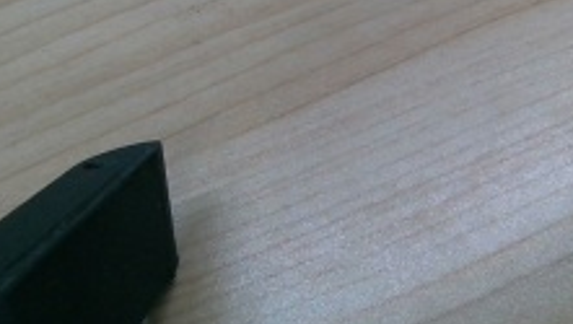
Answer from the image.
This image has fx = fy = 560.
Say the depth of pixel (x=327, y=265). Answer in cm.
10.9

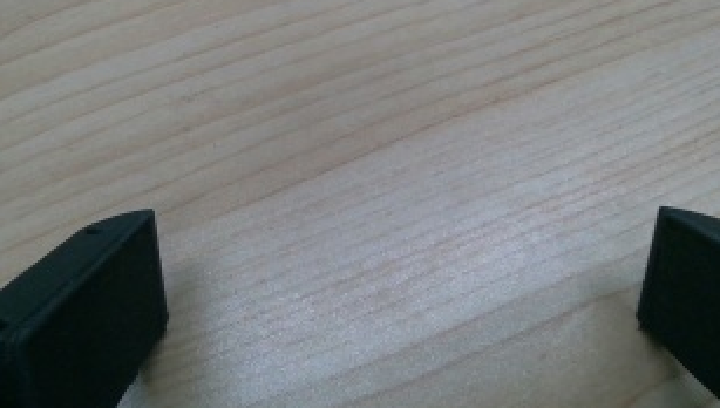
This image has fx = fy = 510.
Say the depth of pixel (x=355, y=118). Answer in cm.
13.1

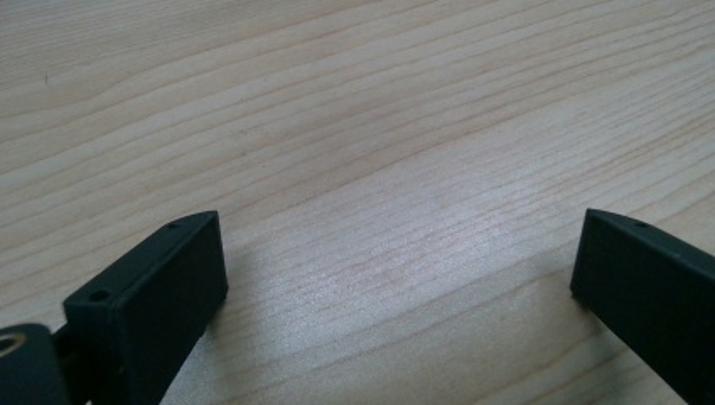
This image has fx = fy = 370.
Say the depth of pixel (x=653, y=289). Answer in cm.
6.9

